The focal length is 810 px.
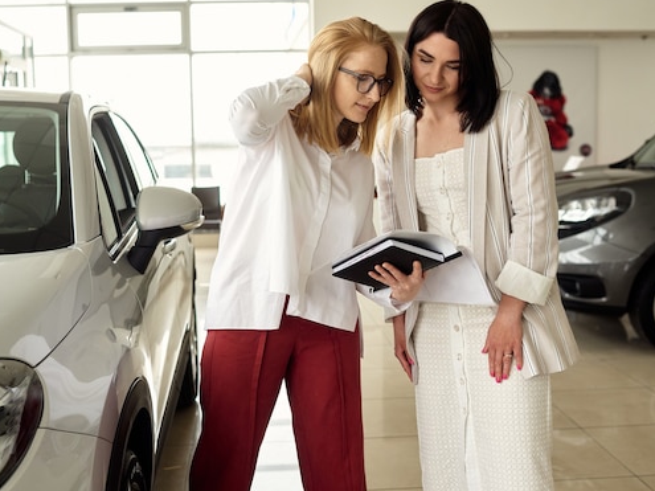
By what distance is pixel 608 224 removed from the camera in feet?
14.7

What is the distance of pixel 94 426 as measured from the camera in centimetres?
139

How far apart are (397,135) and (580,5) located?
8.65 m

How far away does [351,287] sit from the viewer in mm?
1889

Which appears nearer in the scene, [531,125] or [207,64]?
[531,125]

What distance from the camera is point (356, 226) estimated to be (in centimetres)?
184

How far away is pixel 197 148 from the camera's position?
1081 centimetres

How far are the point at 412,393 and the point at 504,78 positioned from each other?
7.29 metres

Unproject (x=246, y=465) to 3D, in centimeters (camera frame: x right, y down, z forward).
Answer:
(-19, 51, 187)

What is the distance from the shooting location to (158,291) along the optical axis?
7.48ft

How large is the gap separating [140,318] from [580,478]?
1.80 metres

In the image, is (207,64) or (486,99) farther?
(207,64)

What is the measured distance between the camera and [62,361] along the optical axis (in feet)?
4.38

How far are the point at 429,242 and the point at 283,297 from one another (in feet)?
1.20

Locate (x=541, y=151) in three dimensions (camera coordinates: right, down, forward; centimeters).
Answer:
(45, -20, 173)

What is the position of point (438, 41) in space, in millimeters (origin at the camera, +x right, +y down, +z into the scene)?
(236, -434, 1728)

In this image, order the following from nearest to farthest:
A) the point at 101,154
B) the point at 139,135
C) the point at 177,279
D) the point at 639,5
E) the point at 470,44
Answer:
the point at 470,44
the point at 101,154
the point at 177,279
the point at 139,135
the point at 639,5

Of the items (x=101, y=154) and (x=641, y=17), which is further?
(x=641, y=17)

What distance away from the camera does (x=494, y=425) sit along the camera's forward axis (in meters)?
1.82

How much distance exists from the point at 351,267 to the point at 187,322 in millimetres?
1616

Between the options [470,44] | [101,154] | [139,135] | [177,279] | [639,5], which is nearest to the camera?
[470,44]

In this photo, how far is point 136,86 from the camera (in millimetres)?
10532

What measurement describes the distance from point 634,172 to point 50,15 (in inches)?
317
